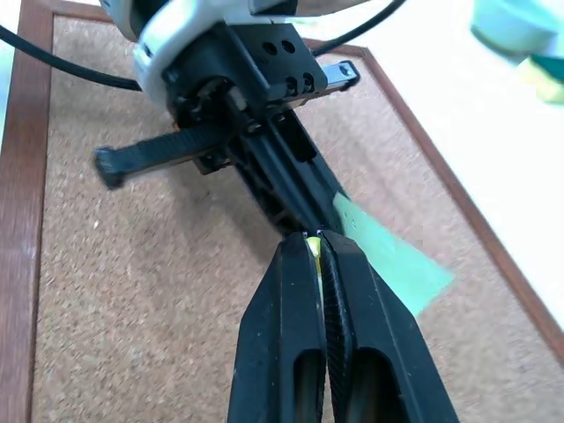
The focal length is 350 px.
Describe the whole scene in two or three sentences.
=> Black gripper fingers reach in from the bottom of the view, over a brown cork-like board with a reddish-brown wooden frame. Another robot arm, white and black with a dark cable, comes in from the top, and a flat pale green piece lies by the tips of the two grippers. A bright white surface and some blurry green items are visible at the upper right.
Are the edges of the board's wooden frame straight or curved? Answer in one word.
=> Straight
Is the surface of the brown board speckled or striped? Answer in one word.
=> Speckled
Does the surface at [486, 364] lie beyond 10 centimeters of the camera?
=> Yes.
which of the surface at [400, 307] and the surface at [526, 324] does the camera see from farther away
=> The surface at [526, 324].
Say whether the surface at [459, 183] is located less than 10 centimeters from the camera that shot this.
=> No.
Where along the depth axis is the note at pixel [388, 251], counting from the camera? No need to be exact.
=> Around 12 centimeters.
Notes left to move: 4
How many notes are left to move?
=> There are 4 notes left to move.
